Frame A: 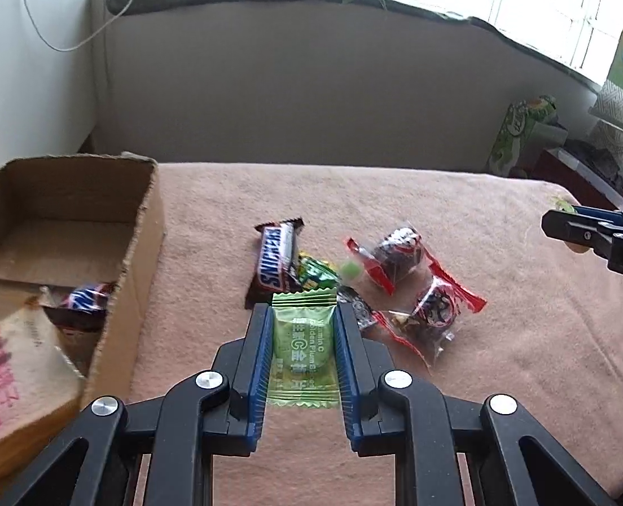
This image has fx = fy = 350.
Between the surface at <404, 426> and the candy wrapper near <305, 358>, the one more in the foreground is the surface at <404, 426>.
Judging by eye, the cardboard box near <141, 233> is 7.3 inches from the camera.
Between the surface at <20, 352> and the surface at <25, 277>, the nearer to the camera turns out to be the surface at <20, 352>.
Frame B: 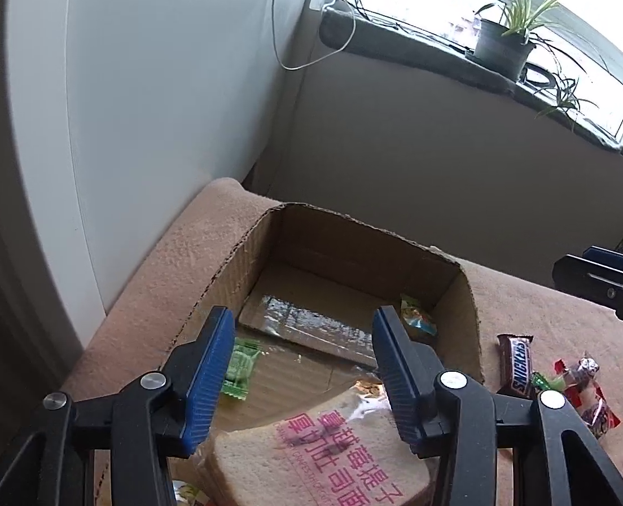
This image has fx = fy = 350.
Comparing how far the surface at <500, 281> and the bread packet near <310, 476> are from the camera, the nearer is the bread packet near <310, 476>.
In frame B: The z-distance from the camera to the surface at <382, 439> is 6.5 inches.
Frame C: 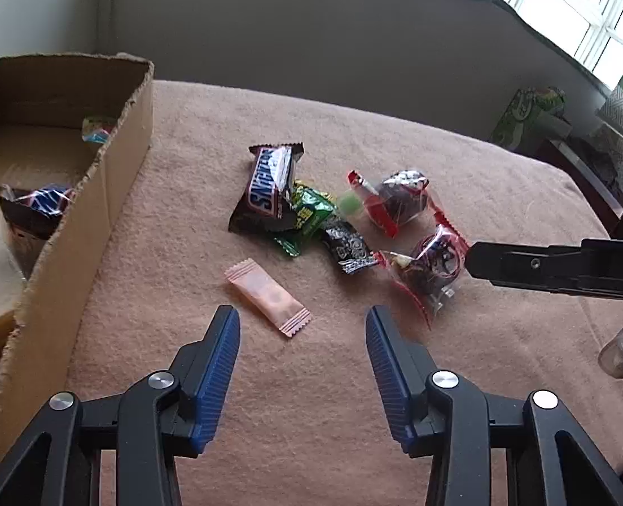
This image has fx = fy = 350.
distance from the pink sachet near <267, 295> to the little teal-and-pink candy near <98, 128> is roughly 6.0 inches
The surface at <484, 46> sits 27.3 inches from the camera.
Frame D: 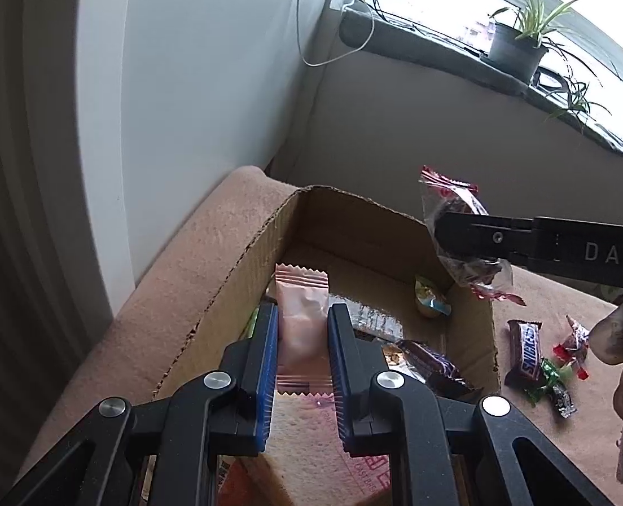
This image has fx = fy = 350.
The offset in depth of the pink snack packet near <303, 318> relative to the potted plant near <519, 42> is -18.1 inches.
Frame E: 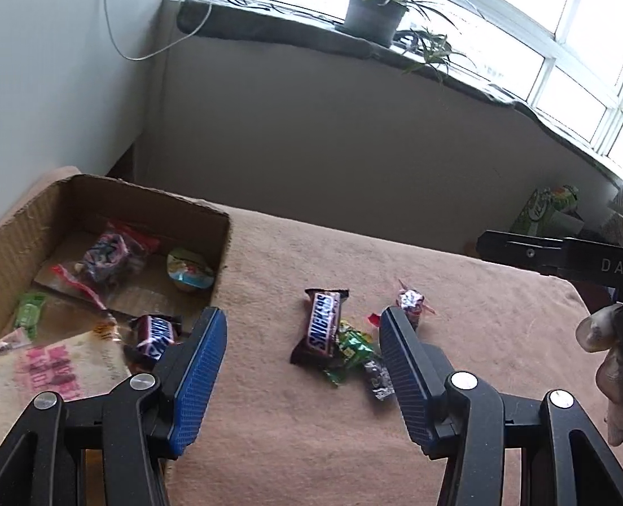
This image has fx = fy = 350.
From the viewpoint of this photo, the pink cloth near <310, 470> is 7.8 inches away.
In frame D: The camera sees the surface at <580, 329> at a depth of 11.4 inches.
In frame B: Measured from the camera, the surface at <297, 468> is 5.8 inches away.
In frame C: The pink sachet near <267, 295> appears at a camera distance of 7.2 inches.
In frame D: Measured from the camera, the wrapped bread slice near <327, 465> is 5.8 inches away.
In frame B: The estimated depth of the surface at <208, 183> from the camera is 15.3 inches.
